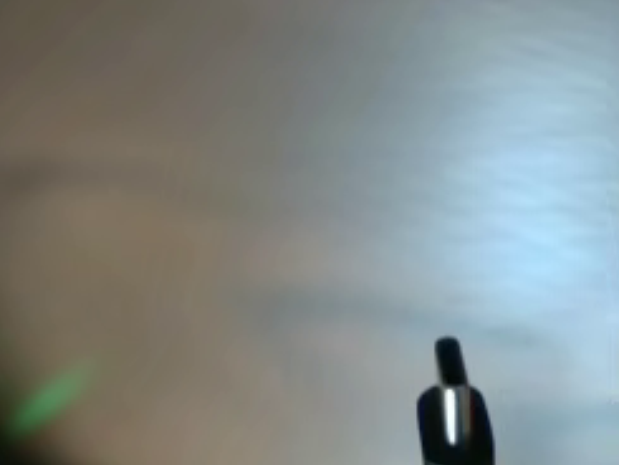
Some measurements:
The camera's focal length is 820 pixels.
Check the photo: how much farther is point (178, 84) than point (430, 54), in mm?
approximately 46 millimeters

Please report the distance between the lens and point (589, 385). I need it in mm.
approximately 228 millimeters

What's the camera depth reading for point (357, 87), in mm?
approximately 219 millimeters

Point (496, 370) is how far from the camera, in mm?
approximately 243 millimeters

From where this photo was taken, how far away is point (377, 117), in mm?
approximately 221 millimeters

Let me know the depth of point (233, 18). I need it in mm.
approximately 228 millimeters

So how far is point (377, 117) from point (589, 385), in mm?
approximately 98 millimeters

